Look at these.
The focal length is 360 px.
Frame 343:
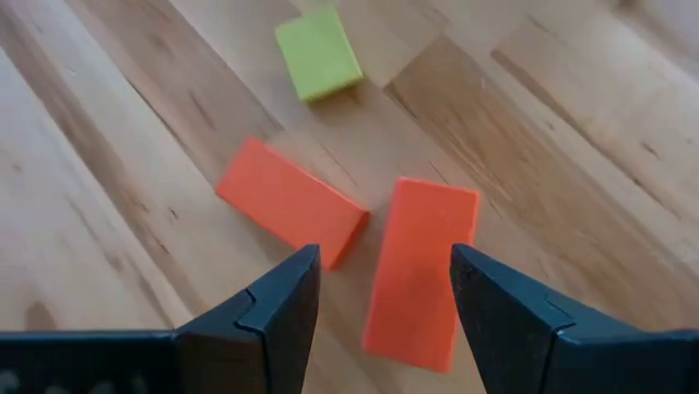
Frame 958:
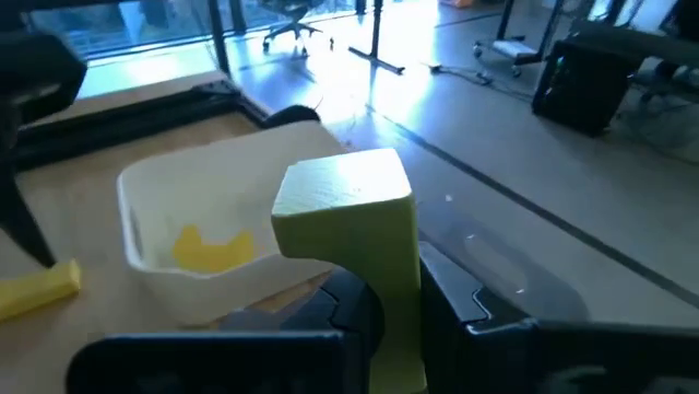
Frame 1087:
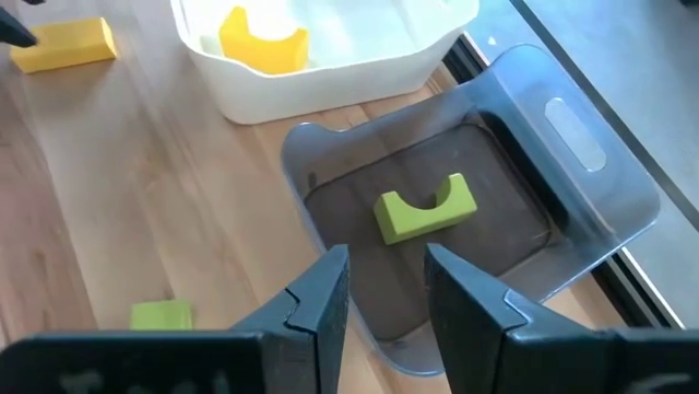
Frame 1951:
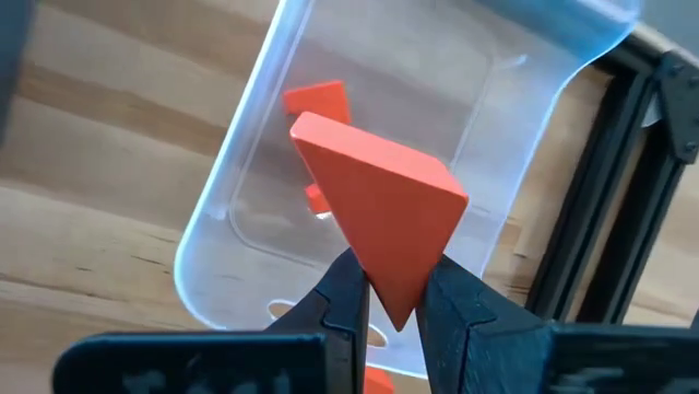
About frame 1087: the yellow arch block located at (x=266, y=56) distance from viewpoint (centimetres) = 26.9
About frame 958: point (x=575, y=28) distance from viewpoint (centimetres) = 221.4
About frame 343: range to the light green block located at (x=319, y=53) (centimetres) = 14.9
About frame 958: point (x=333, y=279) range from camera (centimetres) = 8.0
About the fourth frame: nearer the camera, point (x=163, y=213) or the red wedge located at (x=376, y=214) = red wedge located at (x=376, y=214)
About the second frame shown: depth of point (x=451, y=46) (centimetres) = 355.4
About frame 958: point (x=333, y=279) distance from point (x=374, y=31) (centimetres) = 350.0
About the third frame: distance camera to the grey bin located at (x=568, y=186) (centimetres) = 26.1
